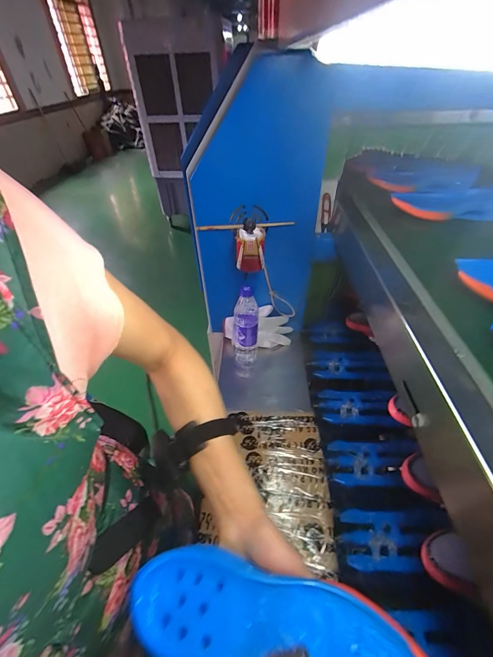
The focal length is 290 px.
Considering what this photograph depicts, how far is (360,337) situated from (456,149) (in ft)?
1.620

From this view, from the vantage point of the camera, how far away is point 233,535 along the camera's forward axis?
0.976 ft

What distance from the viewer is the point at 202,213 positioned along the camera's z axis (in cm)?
105.1

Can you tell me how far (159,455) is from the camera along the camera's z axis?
1.197 feet

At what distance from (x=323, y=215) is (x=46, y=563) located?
730mm

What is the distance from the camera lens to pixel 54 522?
18.0cm

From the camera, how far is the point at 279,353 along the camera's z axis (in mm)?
858

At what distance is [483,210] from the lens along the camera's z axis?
1.847ft

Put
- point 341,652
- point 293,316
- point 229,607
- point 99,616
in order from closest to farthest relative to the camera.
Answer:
point 341,652 → point 229,607 → point 99,616 → point 293,316

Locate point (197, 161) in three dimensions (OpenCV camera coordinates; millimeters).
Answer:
(-162, -549, 962)

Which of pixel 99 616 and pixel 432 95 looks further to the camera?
pixel 432 95

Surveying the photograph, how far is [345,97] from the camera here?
596mm

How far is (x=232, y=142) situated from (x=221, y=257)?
0.331 m

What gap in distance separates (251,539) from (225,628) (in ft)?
0.217

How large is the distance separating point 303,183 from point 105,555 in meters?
0.798

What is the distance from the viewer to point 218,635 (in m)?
0.242

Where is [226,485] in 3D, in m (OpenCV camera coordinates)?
(-0.022, 0.170, 0.319)

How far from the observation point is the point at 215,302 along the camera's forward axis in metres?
0.853

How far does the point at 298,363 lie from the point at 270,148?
22.34 inches

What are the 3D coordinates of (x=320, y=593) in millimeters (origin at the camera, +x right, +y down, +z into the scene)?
(61, 219, 242)

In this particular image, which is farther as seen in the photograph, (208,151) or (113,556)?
(208,151)

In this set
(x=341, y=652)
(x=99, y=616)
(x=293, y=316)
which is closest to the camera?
(x=341, y=652)

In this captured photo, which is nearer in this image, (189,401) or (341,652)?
(341,652)
